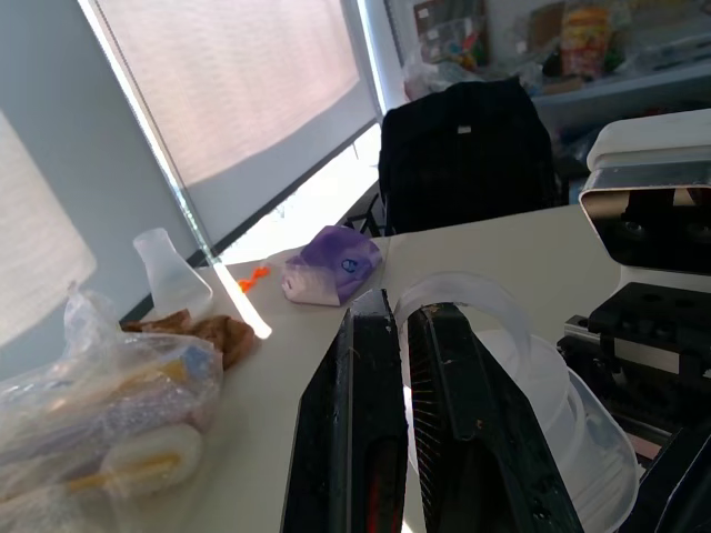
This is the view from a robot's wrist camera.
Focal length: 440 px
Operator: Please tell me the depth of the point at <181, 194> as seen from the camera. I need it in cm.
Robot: 102 cm.
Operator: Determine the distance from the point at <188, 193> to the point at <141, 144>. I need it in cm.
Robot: 15 cm.
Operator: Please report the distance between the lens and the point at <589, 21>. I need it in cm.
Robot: 135 cm.
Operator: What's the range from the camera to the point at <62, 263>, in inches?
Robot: 30 in.
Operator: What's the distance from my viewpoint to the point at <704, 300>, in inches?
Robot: 5 in.
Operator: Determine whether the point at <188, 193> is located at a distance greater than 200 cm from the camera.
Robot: No.
